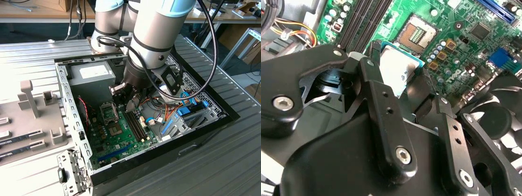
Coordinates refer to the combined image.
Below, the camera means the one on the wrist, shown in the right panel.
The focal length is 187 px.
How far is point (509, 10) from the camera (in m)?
0.215
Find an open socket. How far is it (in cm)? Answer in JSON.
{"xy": [418, 33], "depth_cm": 24.3}
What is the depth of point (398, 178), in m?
0.059
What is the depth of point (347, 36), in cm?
24.4
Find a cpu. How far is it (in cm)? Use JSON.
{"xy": [397, 67], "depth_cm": 14.9}
